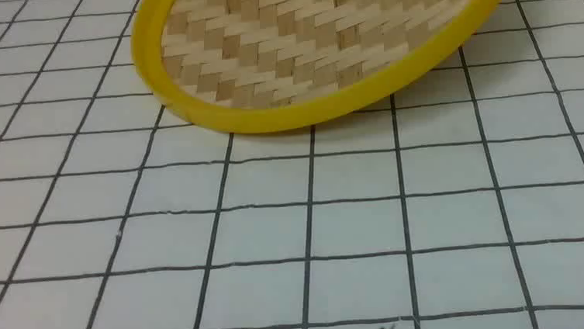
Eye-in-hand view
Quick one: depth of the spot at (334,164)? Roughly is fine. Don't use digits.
thirty-nine centimetres
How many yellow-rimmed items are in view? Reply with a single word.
One
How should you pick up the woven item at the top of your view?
Pinch it gently by its raised yellow rim and keep it level as you lift.
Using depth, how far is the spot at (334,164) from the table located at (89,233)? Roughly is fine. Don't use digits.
thirteen centimetres
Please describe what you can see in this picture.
A woven tan tray or basket with a yellow rim sits on a white surface marked with a grid of dark lines.
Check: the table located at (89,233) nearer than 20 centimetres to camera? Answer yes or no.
no
